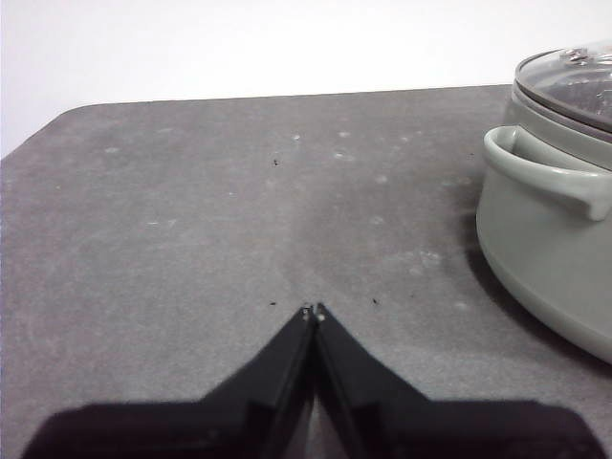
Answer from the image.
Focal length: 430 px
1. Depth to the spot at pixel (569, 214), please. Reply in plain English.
From the lens, the spot at pixel (569, 214) is about 223 mm away.
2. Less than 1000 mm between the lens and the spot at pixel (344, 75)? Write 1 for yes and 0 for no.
1
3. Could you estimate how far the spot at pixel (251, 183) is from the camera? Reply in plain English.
From where the picture was taken, the spot at pixel (251, 183) is about 479 mm away.
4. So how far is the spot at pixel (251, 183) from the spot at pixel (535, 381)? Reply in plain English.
Measured point to point, the spot at pixel (251, 183) and the spot at pixel (535, 381) are 331 mm apart.
